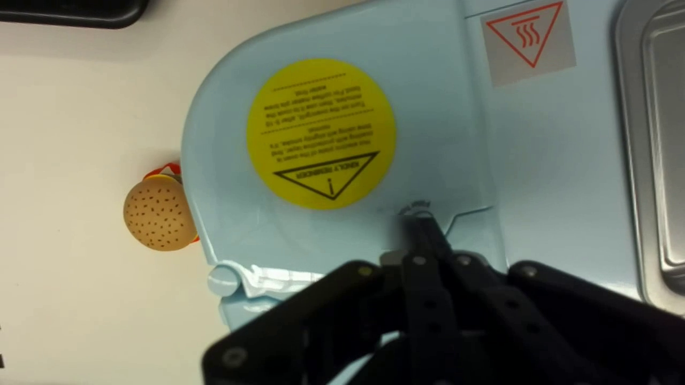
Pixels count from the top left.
How much distance lies between the spot at pixel (x=436, y=243) and the yellow round sticker at (x=321, y=133), point to point? Answer: Roughly 2.7 in.
How far off is the yellow round sticker at (x=321, y=133) from whoever took this picture? Answer: Somewhere near 6.7 in.
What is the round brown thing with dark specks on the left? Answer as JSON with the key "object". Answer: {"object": "toy-like burger"}
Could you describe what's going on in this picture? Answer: A black gripper reaches over a glossy light blue appliance that has a yellow reminder sticker and a hot-surface warning label on it. A small toy-like burger lies on the pale surface to the left, with a metal tray at the right edge and part of a black object at the top left.
Does the spot at pixel (x=600, y=306) fall at a range of less than 6 in from the camera? Answer: Yes.
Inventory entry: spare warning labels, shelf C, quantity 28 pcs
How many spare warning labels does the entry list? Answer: The entry lists 28 pcs of spare warning labels.
How much distance separates the camera from the spot at pixel (x=436, y=243)? Answer: Looks like 5.6 in.
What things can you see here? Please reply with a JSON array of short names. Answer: ["light blue appliance", "yellow round sticker", "hot-surface warning label", "burger", "metal tray", "black object at the top left", "black gripper"]
